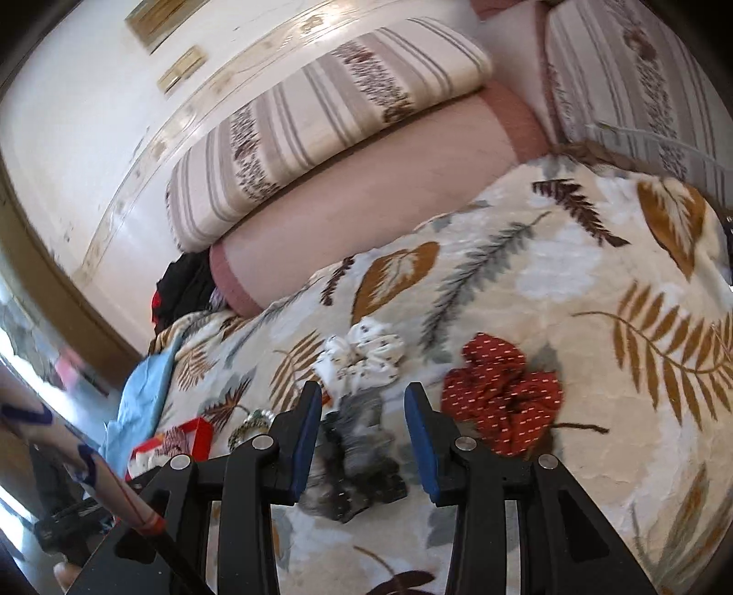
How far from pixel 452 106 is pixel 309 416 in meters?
0.54

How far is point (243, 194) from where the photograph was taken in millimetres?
443

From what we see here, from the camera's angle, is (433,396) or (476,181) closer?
(433,396)

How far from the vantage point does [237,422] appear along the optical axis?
1.119ft

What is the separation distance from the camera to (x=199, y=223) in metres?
0.48

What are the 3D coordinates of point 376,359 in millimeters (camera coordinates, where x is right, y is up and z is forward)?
(14, -39, 260)

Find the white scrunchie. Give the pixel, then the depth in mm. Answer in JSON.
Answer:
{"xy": [362, 357], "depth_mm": 268}

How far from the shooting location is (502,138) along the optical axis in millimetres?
389

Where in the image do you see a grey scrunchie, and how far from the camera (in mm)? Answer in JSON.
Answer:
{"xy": [362, 440], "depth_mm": 165}

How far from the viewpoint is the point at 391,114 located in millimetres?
365

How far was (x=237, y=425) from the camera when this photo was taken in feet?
1.10

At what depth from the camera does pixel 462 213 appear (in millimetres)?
408

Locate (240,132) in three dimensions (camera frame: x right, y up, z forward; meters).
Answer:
(-0.252, 0.386, 0.455)

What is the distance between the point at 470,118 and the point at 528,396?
1.565 ft

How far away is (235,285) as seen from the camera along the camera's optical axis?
0.59 m

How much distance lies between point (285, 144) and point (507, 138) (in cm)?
39.9

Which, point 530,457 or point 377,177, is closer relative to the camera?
point 530,457

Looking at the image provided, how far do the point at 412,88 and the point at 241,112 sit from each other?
39.9cm

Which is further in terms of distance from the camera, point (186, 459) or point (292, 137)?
point (292, 137)

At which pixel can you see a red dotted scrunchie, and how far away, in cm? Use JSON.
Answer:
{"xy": [504, 394], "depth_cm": 16.8}
